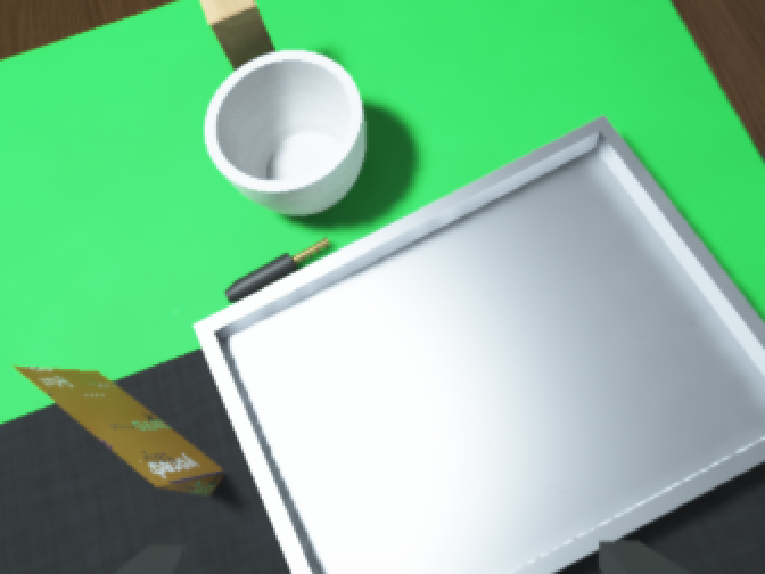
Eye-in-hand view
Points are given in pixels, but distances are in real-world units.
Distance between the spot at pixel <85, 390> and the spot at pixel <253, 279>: 7.9 cm
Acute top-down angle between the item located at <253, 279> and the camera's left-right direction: 29 degrees
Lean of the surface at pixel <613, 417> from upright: 90 degrees
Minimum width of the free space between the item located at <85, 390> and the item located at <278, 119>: 9.7 cm
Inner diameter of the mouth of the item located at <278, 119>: 5.6 cm
